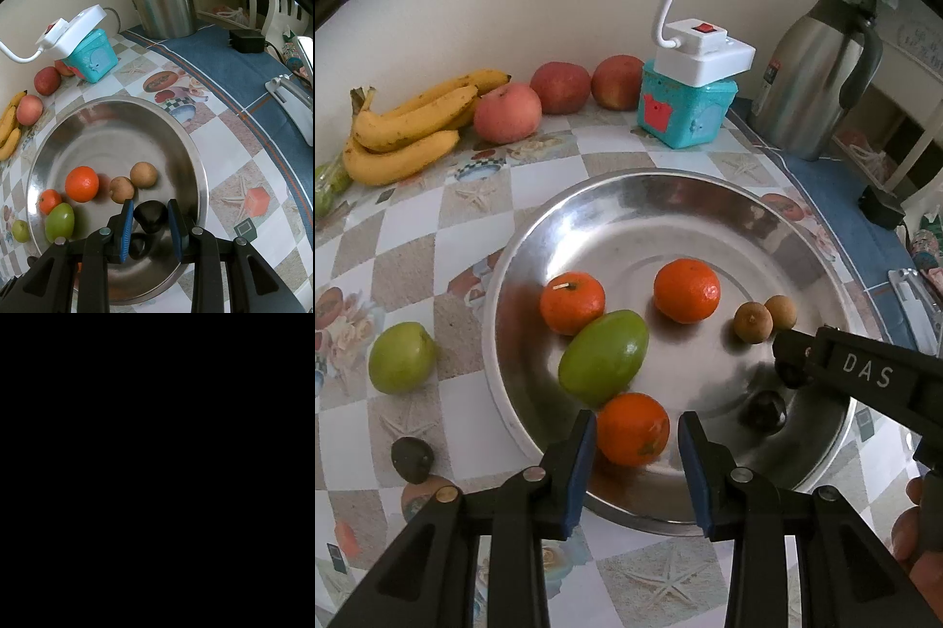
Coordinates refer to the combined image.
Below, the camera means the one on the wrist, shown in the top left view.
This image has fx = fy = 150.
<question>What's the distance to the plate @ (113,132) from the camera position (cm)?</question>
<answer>approx. 17.4 centimetres</answer>
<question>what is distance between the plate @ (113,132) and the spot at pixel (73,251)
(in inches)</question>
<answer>approx. 5.5 inches</answer>
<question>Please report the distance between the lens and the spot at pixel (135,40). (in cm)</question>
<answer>approx. 25.6 centimetres</answer>
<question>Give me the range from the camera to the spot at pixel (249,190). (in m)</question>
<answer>approx. 0.120 metres</answer>
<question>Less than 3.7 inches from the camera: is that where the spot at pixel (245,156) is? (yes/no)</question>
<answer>no</answer>
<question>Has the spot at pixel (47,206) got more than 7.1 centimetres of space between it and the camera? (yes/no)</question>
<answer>yes</answer>
